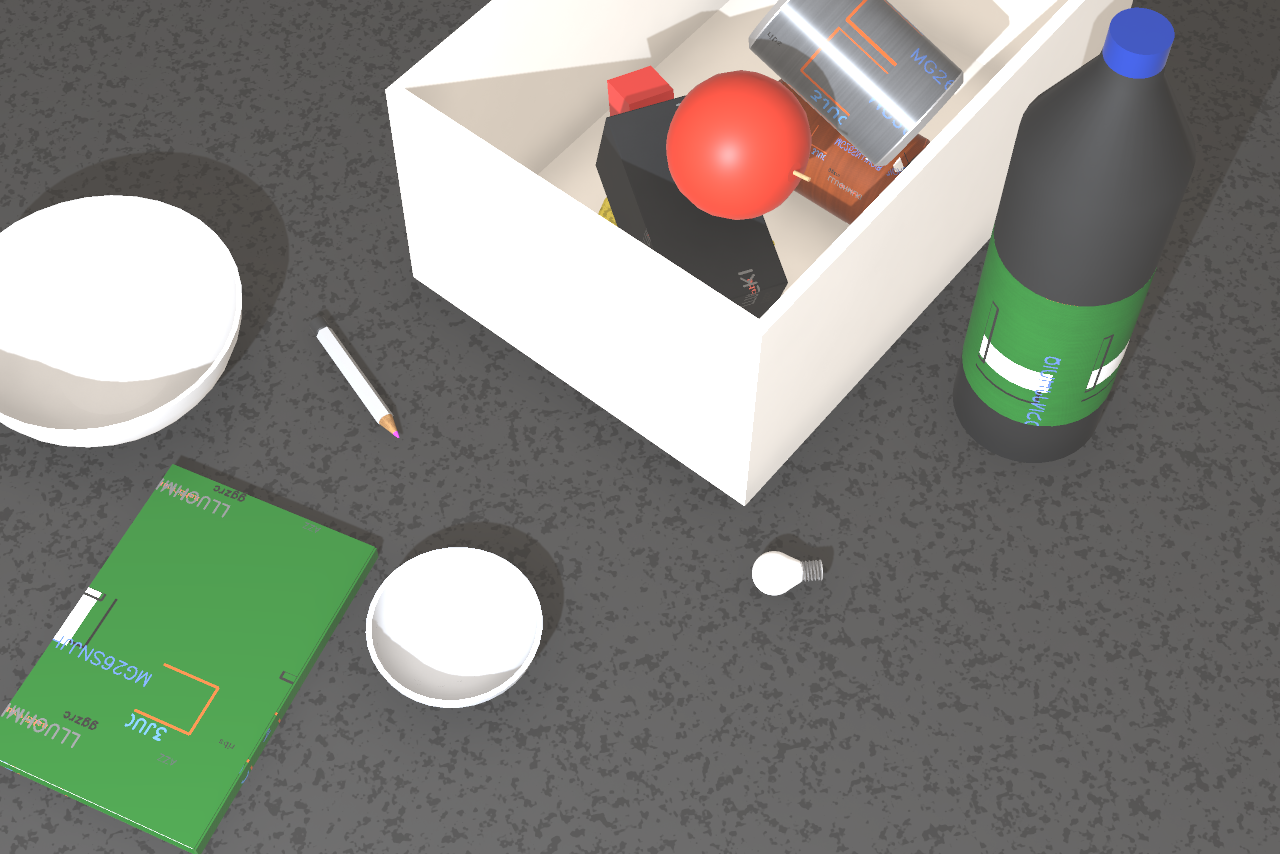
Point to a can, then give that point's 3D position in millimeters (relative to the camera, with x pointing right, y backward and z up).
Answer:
(858, 69), at (124, -1112, 203)

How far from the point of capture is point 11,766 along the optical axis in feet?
3.407

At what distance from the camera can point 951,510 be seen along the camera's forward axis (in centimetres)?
112.8

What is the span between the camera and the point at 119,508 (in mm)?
1126

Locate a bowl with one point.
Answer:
(111, 319)

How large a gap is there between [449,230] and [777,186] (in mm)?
204

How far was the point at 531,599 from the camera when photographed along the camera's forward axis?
1064 millimetres

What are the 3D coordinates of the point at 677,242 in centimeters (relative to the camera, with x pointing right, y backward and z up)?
(2.1, -110.2, 10.4)

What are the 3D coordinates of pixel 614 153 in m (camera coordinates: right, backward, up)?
(-0.015, -1.124, 0.157)

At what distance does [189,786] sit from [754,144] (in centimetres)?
44.9

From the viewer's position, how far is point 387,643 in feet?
3.495

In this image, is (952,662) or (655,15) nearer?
(952,662)

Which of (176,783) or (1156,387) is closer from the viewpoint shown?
(176,783)

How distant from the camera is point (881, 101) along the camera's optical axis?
111.4 centimetres

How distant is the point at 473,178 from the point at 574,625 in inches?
9.97

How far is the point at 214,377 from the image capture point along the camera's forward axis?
3.646ft

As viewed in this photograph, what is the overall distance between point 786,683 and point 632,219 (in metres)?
0.280

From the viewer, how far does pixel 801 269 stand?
1218 mm

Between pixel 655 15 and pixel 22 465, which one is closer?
pixel 22 465
